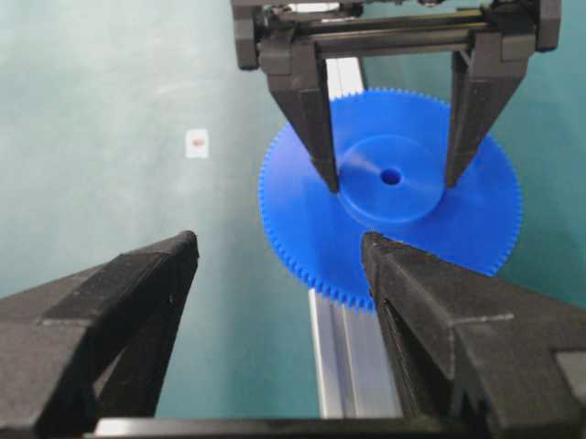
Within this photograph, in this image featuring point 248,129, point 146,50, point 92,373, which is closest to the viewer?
point 92,373

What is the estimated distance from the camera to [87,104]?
52.8 cm

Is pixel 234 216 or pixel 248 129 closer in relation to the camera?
pixel 234 216

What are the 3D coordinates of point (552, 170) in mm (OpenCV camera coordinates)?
(205, -45, 463)

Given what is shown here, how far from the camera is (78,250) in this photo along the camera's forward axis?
44.0cm

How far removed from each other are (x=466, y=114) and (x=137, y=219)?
0.948ft

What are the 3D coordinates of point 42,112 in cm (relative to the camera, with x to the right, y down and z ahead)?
(-21.8, -10.3, 52.5)

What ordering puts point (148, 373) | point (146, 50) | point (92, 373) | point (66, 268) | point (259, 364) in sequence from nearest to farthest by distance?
point (92, 373)
point (148, 373)
point (259, 364)
point (66, 268)
point (146, 50)

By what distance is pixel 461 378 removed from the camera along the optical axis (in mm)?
94

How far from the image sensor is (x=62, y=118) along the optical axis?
51.9 cm

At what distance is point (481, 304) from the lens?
0.097 meters

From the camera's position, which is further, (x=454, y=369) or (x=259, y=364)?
(x=259, y=364)

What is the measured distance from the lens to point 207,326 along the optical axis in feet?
1.316

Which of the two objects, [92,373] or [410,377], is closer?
[92,373]

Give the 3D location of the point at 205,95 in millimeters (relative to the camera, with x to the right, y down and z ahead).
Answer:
(-74, -118, 528)

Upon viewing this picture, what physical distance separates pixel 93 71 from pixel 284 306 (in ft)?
0.998

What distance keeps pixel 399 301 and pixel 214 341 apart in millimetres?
286

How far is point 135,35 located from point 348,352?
386 millimetres

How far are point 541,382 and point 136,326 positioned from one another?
0.068 meters

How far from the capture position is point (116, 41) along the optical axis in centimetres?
57.6

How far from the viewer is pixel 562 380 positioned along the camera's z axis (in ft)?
0.258

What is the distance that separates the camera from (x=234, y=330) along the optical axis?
15.68 inches

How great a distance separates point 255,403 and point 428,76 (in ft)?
1.066
